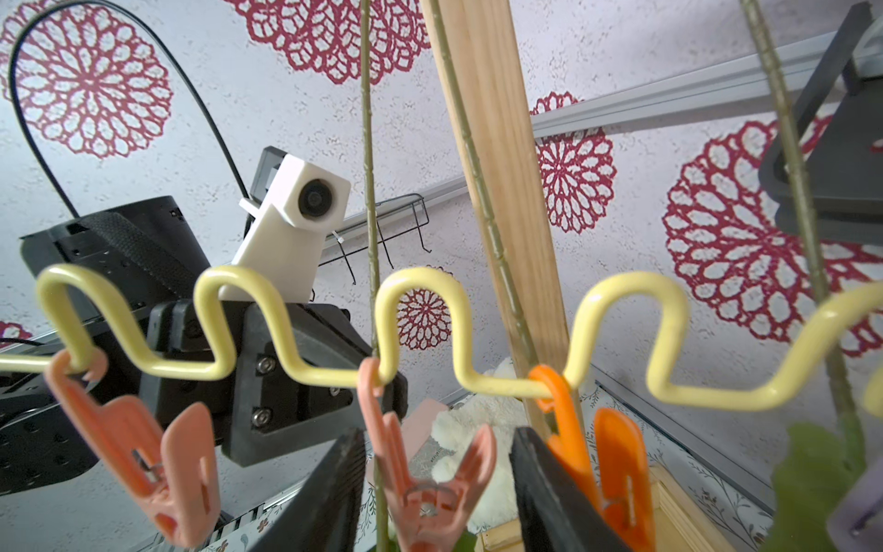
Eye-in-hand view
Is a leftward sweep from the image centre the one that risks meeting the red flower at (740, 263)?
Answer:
no
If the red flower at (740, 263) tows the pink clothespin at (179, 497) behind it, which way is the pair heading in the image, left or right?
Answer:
right
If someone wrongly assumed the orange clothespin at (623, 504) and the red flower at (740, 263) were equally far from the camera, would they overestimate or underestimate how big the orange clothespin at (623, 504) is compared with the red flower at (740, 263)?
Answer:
overestimate
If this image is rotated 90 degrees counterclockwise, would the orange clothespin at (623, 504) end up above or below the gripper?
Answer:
above
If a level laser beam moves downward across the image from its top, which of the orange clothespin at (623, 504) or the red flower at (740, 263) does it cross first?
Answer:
the red flower
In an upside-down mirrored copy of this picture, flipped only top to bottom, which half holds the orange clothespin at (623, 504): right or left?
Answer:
right
